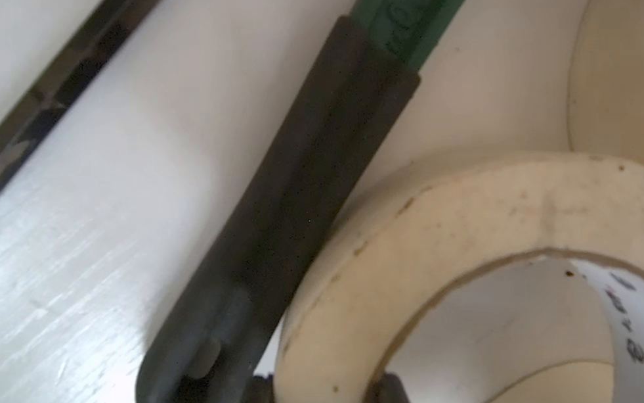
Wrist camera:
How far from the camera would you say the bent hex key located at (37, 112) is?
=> about 9.0 centimetres
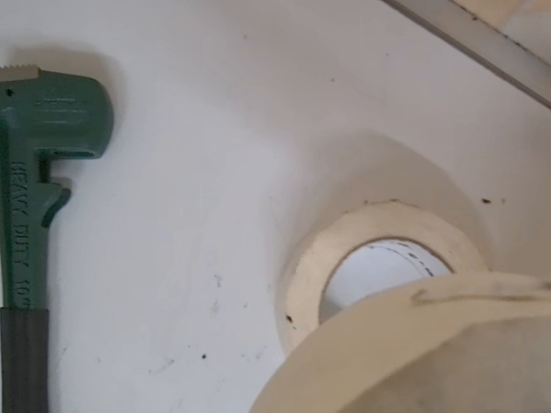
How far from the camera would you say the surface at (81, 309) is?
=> about 26.0 centimetres
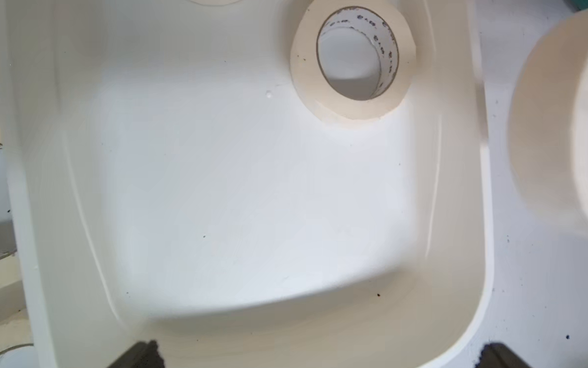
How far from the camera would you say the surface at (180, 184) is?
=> about 30.2 centimetres
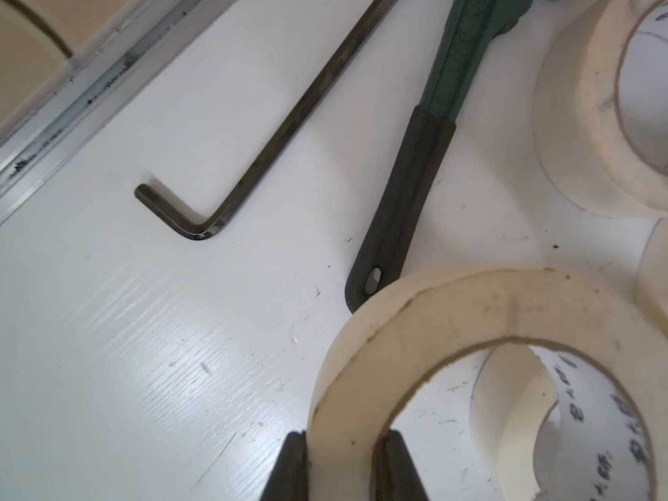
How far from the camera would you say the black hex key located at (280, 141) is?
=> about 17.5 centimetres
